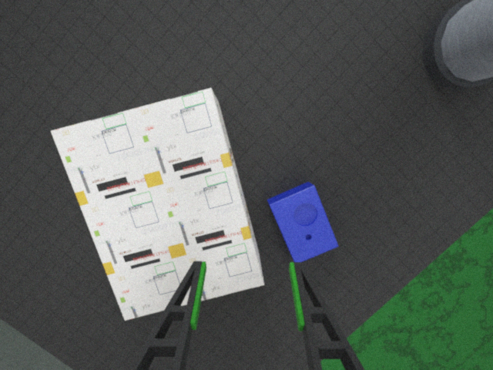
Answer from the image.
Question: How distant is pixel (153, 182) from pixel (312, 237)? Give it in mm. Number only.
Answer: 183

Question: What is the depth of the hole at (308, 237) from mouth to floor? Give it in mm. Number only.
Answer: 7

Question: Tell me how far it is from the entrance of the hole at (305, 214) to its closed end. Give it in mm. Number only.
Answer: 3

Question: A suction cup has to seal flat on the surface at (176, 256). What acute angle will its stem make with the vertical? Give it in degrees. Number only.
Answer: 0

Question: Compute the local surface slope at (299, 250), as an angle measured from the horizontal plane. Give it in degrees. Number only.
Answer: 0

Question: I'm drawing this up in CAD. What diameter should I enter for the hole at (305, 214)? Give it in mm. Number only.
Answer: 27

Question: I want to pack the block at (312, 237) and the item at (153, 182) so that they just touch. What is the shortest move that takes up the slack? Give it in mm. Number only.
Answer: 26

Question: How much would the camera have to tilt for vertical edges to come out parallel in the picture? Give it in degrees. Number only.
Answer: 80

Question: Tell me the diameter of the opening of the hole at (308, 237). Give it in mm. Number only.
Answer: 7

